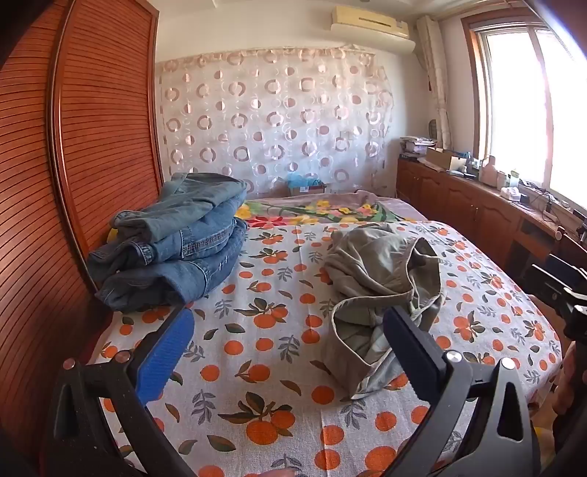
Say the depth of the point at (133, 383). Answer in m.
0.05

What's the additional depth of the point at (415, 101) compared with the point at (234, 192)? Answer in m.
1.46

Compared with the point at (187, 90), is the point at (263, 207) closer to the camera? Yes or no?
Yes.

